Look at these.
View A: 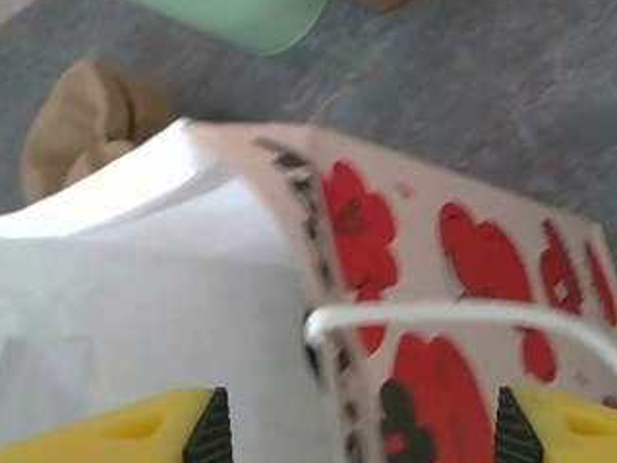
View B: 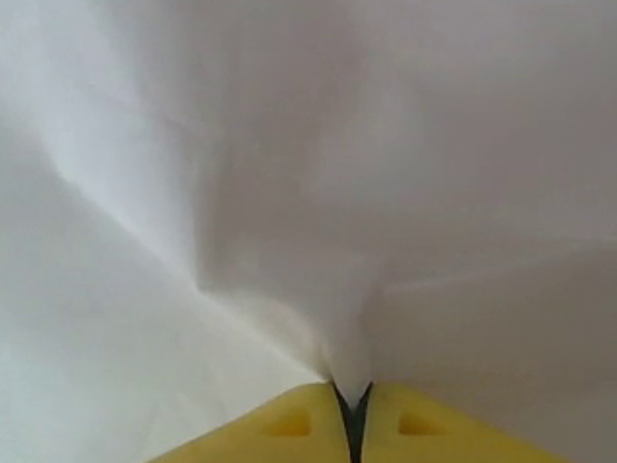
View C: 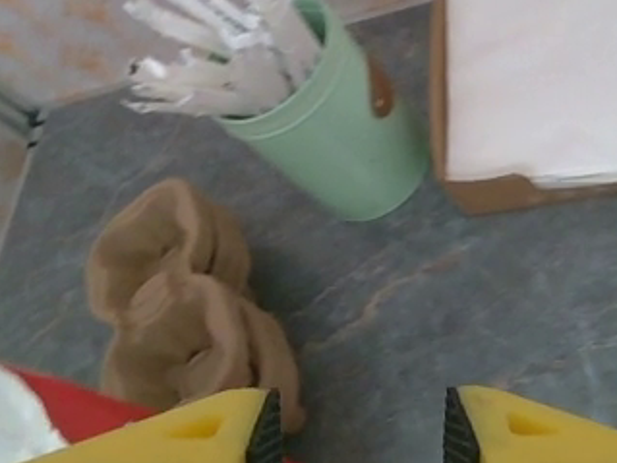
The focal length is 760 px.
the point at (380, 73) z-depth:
52.6 centimetres
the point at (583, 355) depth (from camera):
46.5 centimetres
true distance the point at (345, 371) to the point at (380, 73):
21.3 centimetres
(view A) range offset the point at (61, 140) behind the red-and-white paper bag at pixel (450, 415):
35.4 centimetres
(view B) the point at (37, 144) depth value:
10.8 centimetres
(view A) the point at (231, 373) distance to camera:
32.0 centimetres
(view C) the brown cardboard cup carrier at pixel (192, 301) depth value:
52.0 centimetres
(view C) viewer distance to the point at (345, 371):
55.1 centimetres
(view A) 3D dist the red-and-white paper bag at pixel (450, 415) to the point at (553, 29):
26.4 centimetres
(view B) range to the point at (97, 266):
10.4 centimetres
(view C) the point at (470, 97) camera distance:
53.2 centimetres
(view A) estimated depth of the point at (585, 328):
28.3 centimetres
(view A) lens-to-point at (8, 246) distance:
25.4 centimetres
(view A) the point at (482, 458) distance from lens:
22.5 centimetres
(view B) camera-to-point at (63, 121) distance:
10.6 centimetres
